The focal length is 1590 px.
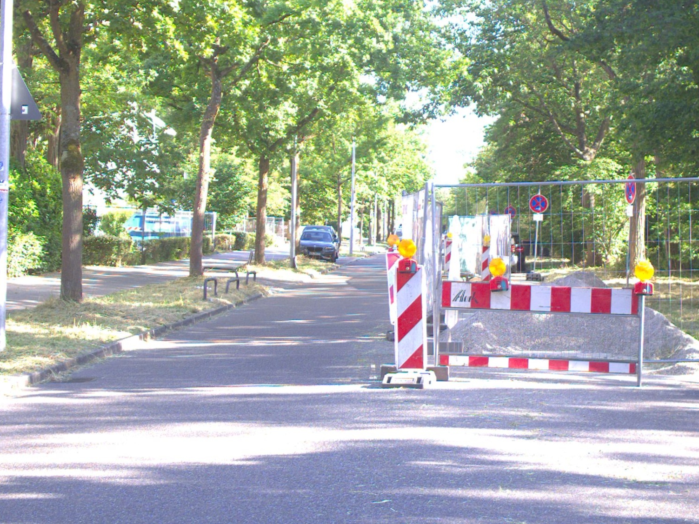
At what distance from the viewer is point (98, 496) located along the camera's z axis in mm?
9236

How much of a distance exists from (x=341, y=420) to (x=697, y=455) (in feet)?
9.87

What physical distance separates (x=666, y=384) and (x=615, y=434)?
450 centimetres

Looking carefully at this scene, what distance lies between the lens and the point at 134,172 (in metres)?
62.9

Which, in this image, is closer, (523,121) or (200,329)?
(200,329)

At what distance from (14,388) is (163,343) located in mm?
7065

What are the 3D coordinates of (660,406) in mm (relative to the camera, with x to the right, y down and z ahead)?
(2820, 1296, 14431)

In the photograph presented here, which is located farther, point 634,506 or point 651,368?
point 651,368

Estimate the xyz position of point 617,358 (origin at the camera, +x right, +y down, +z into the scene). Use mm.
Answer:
(3314, 1185, 19672)

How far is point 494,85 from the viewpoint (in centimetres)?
5321

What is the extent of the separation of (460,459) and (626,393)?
17.7ft

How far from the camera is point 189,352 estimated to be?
20.6 m

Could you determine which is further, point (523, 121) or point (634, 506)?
point (523, 121)

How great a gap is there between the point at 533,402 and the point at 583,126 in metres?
49.4

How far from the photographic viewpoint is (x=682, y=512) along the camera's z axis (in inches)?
346

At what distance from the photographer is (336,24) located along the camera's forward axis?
124 feet

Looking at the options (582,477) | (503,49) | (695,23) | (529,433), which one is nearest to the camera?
(582,477)

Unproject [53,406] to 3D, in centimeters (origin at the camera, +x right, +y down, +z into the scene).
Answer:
(-271, 131, 1461)

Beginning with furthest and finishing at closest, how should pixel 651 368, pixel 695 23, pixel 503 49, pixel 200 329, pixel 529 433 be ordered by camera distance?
pixel 503 49 → pixel 200 329 → pixel 695 23 → pixel 651 368 → pixel 529 433

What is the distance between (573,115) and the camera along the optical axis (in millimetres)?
60797

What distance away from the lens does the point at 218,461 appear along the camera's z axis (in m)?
10.5

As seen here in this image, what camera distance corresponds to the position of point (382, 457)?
35.2 feet

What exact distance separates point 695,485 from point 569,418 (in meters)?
3.37
